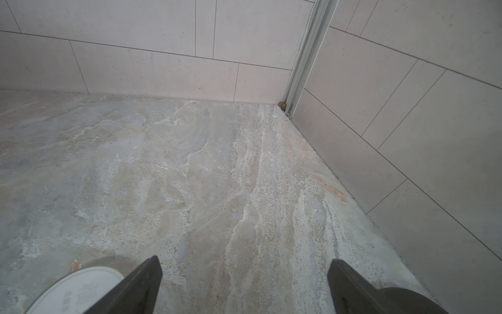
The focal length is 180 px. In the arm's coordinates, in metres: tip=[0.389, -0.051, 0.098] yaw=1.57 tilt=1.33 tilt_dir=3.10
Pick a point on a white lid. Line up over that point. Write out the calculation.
White lid: pixel (76, 287)
Going straight down, the gripper lands at: (228, 310)
Gap right in the picture: about -0.123 m
Gap up in the picture: about 0.007 m
Picture right, in the arm's axes = (cos(yaw), sin(yaw)) = (cos(1.57), sin(1.57)) = (0.001, 1.000)
Picture up, in the arm's axes = (-sin(yaw), cos(yaw)) = (-1.000, 0.001)
Move = gap right * picture right + gap up * picture up = -0.123 * (0.001, 1.000) + 0.007 * (-1.000, 0.001) = (-0.007, -0.123) m
New position = tip + move = (0.389, -0.051) + (-0.007, -0.123) = (0.382, -0.174) m
Length of the move = sqrt((-0.007)^2 + (-0.123)^2) = 0.123 m
Lined up before moving (within 0.02 m)? 0.123 >= 0.02, so no
